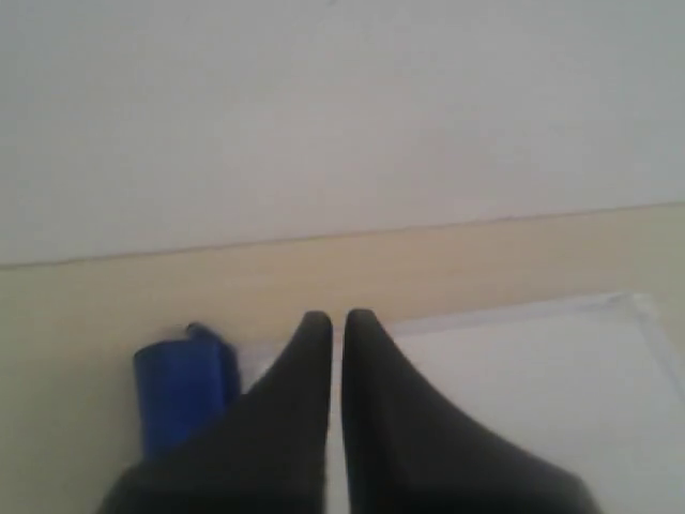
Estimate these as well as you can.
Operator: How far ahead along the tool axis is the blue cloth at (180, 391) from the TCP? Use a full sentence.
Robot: The along-axis distance from the fingertips to the blue cloth at (180, 391) works out to 0.239 metres.
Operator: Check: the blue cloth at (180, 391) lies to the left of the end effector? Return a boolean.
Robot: True
